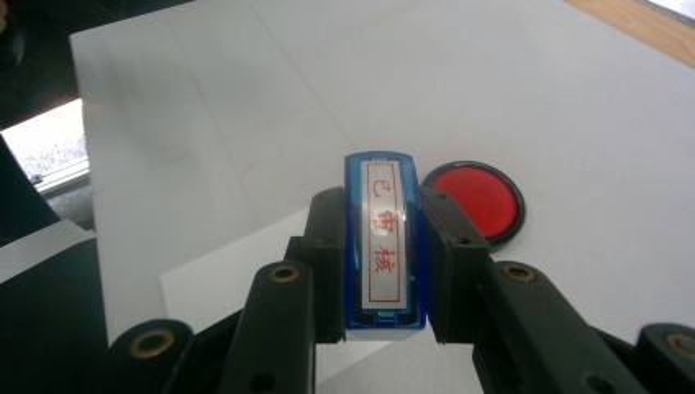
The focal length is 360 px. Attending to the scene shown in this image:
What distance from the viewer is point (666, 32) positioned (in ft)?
1.164

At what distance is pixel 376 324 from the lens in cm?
8.5

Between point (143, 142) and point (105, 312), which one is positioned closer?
point (105, 312)

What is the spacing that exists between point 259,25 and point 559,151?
32.8 centimetres

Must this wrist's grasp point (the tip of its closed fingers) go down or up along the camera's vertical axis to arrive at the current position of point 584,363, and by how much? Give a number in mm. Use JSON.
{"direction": "down", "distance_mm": 17}

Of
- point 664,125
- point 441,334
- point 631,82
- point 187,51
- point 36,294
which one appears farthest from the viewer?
point 187,51

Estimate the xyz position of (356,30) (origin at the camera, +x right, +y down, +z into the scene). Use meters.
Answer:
(0.010, -0.177, 0.379)

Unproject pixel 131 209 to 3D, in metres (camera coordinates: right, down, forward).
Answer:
(-0.161, 0.010, 0.265)

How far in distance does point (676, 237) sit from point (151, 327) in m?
0.295

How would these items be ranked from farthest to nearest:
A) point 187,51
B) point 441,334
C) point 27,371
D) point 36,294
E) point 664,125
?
point 187,51 → point 664,125 → point 36,294 → point 27,371 → point 441,334

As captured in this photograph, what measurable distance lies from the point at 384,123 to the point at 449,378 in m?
0.193

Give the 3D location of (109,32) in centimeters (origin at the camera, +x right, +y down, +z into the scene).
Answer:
(-27.4, -18.9, 40.7)

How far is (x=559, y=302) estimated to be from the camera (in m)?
0.062

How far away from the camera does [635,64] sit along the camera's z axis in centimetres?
32.3

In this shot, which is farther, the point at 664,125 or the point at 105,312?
the point at 664,125

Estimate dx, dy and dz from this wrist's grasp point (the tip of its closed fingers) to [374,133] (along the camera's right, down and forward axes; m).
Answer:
(0.014, -0.058, 0.180)

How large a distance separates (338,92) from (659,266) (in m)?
0.265

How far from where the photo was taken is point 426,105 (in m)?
0.308

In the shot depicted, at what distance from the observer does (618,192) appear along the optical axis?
0.812 ft

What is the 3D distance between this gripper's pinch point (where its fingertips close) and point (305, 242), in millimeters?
39

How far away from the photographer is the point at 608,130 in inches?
11.07

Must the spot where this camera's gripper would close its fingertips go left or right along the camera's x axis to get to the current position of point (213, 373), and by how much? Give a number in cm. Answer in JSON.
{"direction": "left", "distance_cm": 3.2}

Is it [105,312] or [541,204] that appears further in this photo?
[541,204]

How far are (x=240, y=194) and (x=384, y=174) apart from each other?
0.631 ft

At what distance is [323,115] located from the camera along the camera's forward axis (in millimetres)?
309

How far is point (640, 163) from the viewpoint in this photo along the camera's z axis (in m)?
0.261

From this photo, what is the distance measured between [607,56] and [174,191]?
402 millimetres
